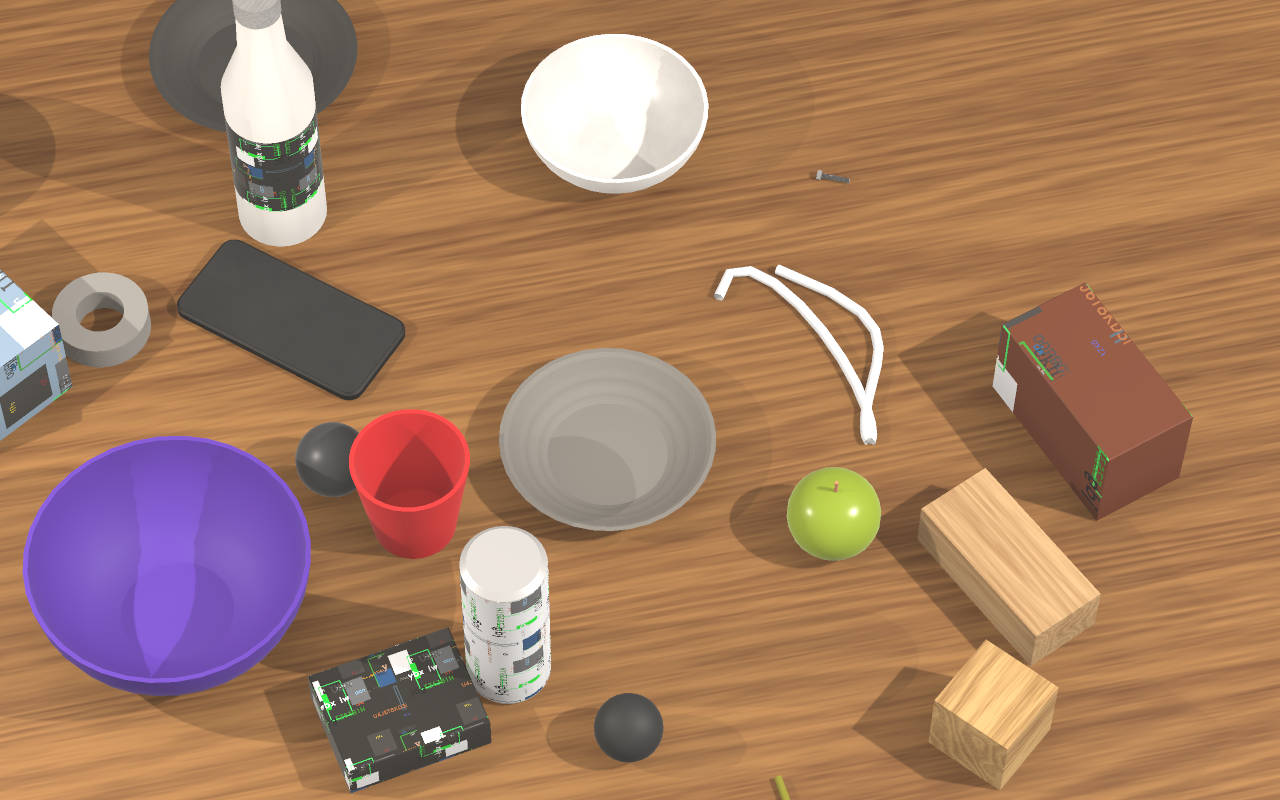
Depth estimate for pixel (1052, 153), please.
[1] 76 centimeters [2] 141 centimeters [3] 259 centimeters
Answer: [3]
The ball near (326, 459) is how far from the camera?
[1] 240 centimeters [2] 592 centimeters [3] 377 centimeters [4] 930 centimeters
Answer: [1]
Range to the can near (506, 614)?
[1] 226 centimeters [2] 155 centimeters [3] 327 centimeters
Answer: [1]
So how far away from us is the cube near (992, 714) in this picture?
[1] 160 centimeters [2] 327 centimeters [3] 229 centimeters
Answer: [3]
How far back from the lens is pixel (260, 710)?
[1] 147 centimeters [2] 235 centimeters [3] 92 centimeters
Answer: [2]
